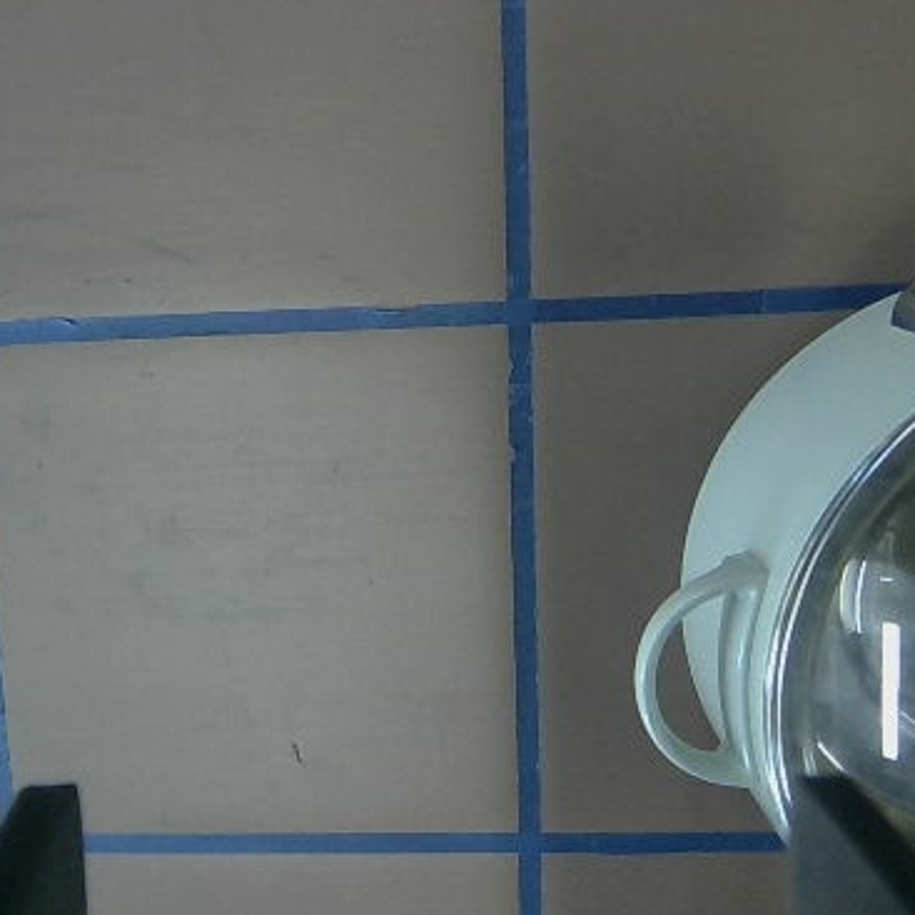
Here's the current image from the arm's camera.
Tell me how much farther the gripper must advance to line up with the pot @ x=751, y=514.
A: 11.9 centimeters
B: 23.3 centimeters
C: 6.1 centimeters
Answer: B: 23.3 centimeters
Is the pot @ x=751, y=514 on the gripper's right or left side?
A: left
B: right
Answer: B: right
